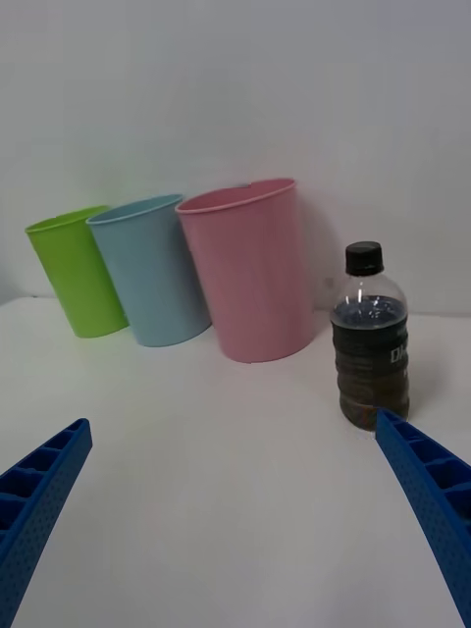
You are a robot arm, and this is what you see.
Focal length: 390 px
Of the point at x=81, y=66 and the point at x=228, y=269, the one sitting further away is the point at x=81, y=66.
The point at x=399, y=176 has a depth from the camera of 0.491 m.
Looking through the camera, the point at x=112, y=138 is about 0.684 m away.
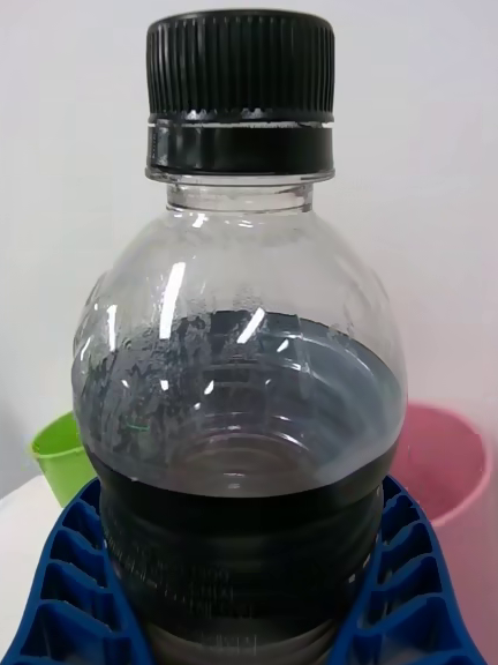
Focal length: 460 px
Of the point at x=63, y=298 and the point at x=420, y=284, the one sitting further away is the point at x=63, y=298.
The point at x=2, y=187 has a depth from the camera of 0.644 m.
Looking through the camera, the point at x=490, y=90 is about 0.284 m away.
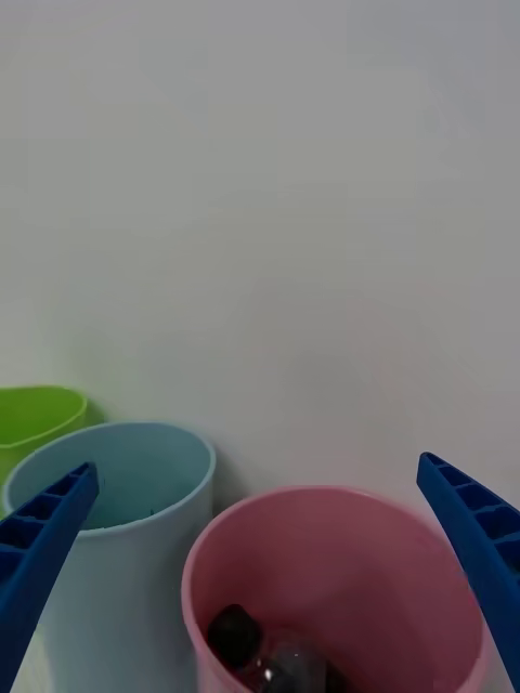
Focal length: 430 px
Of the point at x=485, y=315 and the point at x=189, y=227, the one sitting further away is the point at x=189, y=227.
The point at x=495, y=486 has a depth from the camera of 0.275 m.
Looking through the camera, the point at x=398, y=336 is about 0.287 m away.
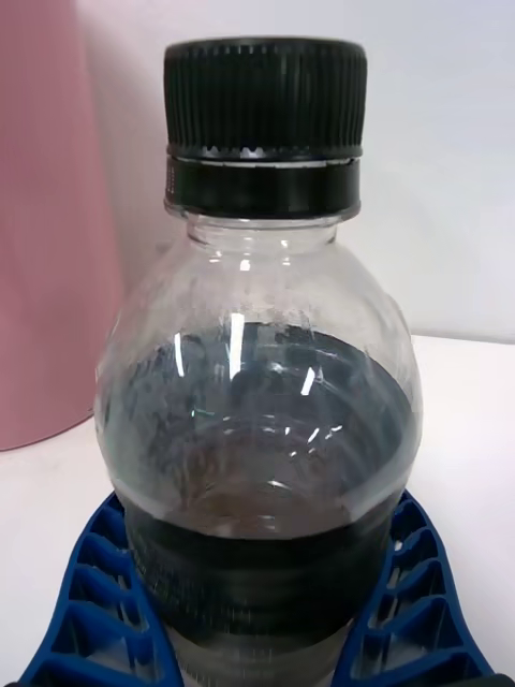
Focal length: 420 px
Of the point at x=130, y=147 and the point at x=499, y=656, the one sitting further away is the point at x=130, y=147.
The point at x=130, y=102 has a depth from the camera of 0.265 m.
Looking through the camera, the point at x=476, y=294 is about 0.307 m away.
